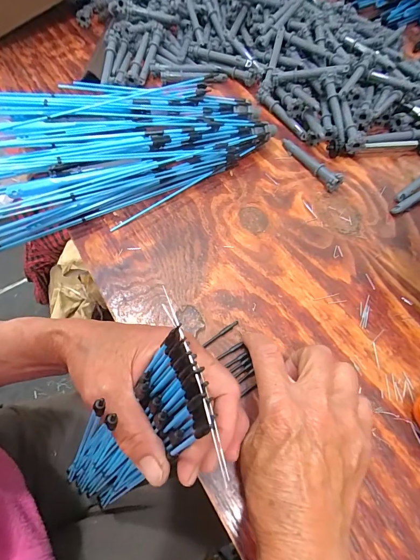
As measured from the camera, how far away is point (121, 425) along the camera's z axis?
0.602 ft

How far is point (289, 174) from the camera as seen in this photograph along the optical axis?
38.3cm

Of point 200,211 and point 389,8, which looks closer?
point 200,211

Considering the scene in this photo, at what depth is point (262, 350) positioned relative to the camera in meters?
0.231

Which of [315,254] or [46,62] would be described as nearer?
[315,254]

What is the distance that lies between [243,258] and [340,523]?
0.222m

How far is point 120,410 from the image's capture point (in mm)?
187

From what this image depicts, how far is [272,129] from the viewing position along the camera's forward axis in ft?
1.258

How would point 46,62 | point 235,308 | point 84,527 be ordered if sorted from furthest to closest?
point 46,62 > point 84,527 > point 235,308

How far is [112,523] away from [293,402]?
1.177 ft

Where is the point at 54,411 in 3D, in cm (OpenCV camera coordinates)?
(-22.7, 19.2, 45.5)

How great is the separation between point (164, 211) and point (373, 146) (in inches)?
11.14

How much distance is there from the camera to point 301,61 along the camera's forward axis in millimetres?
436

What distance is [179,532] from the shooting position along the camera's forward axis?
391 millimetres

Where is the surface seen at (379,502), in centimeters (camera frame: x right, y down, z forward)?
(12.6, 16.6, 23.3)

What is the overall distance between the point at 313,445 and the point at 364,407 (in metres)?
0.060

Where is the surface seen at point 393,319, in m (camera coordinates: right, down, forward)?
(0.177, 0.038, 0.300)

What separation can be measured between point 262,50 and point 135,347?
48.5cm

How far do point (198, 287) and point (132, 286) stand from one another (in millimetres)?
66

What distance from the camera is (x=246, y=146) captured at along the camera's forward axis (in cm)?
37.7

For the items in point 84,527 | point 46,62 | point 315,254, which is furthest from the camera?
point 46,62

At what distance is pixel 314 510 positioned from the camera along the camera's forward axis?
17.8cm

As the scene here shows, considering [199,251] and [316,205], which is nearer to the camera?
[199,251]
